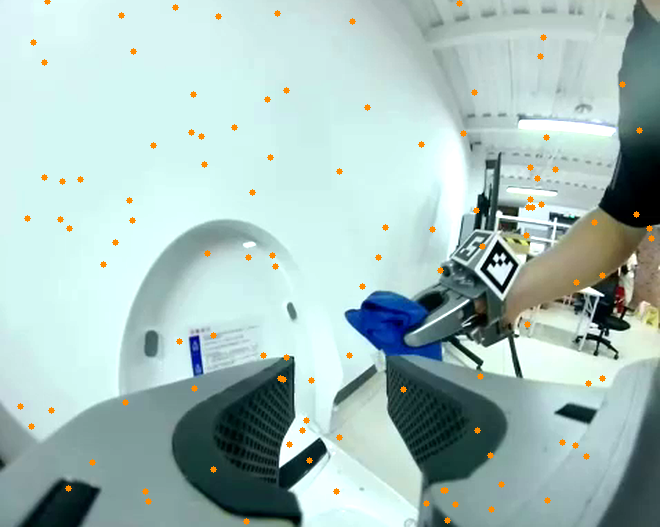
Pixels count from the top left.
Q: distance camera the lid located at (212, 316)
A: Approximately 12.7 inches
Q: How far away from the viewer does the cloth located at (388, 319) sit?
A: Approximately 9.6 inches
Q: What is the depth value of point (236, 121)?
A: Approximately 16.6 inches
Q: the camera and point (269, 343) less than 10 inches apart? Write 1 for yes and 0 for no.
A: 0
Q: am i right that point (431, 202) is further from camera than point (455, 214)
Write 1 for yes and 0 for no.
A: 0
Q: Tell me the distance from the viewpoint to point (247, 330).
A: Approximately 14.5 inches
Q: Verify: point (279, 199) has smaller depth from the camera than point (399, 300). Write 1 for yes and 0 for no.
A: 0
